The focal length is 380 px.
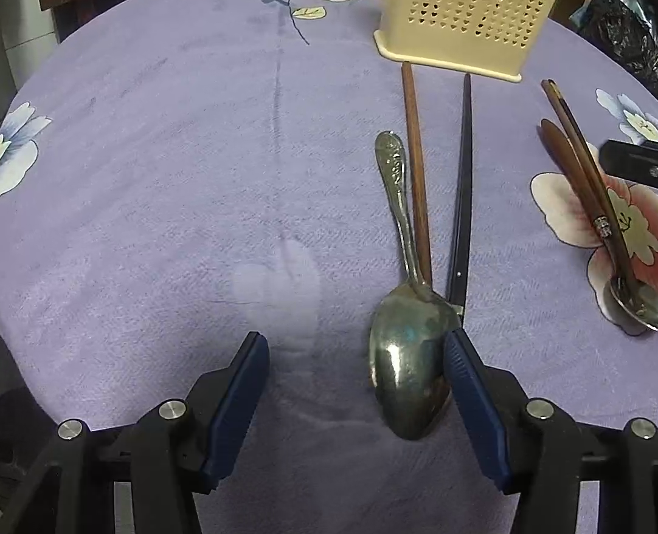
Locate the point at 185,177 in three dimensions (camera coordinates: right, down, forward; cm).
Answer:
(-7.1, -4.3, 17.0)

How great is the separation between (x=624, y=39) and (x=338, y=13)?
0.695m

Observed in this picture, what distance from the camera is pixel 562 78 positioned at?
11.81 inches

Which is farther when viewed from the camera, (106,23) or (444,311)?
(106,23)

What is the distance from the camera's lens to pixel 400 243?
0.527 feet

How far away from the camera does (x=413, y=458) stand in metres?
0.112

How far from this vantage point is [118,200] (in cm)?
15.9

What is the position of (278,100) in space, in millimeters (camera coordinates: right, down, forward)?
(-32, -101, 212)

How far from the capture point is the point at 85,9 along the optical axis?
54.7cm

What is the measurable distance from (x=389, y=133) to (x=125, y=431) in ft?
0.626

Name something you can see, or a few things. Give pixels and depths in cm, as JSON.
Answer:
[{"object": "black chopstick", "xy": [463, 199], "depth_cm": 18.0}, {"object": "reddish-brown wooden chopstick", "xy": [416, 175], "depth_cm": 18.5}]

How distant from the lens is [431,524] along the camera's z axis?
0.098m

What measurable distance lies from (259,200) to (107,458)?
0.127 meters

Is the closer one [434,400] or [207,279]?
[434,400]

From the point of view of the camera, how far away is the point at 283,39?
26.3 cm

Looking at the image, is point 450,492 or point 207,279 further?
point 207,279

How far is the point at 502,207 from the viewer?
180mm

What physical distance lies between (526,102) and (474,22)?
0.078 m
